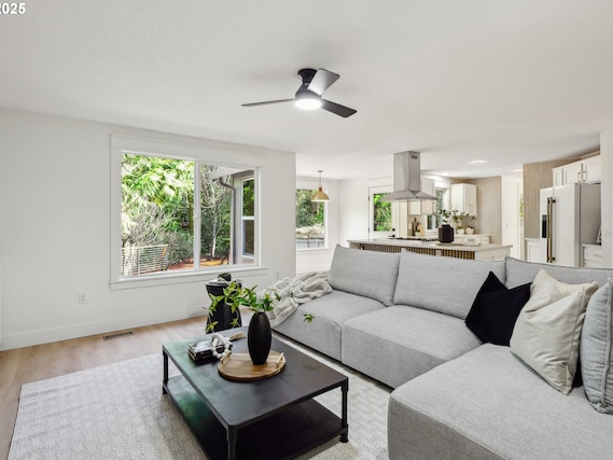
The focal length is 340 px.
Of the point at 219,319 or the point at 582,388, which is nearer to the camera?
the point at 582,388

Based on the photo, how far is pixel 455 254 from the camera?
178 inches

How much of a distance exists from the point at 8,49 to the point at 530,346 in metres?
3.56

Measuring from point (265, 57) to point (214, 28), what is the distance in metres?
0.42

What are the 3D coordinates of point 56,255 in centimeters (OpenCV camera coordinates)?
(-262, 27, 366)

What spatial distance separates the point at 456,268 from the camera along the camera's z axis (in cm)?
264

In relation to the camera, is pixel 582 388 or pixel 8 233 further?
pixel 8 233

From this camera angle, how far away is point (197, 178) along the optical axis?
184 inches

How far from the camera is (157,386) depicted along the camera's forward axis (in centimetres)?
253

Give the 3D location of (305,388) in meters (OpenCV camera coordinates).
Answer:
(0.00, 0.80, 1.69)

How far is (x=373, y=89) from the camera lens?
9.49 ft

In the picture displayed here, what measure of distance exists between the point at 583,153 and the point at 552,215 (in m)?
1.52

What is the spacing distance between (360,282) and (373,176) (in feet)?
16.7

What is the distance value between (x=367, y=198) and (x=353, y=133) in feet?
13.4

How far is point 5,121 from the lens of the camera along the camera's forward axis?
3420mm

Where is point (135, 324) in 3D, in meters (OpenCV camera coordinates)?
(-2.01, 1.12, 4.06)

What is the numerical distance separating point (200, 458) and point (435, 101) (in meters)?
3.30

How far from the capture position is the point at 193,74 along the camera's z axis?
2.64m

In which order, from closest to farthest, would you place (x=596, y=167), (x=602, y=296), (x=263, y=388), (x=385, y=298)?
(x=602, y=296) → (x=263, y=388) → (x=385, y=298) → (x=596, y=167)

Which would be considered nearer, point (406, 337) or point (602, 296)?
point (602, 296)

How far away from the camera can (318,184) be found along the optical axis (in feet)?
27.7

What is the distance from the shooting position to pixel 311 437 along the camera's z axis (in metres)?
1.76

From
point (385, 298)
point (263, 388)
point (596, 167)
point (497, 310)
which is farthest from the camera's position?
point (596, 167)
